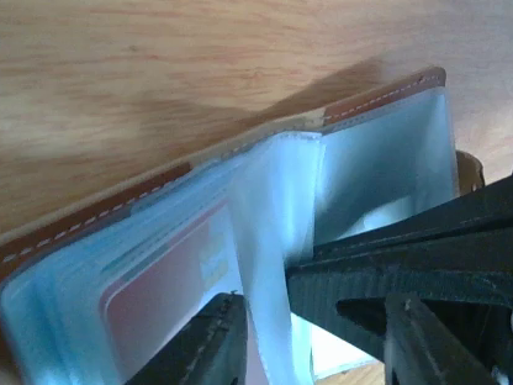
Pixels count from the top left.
The gripper lines up with the sleeve leaf at [275, 265] by moving to the left.
The correct sideways move for the gripper to line up with the pinkish card at [163, 288] is to the left.
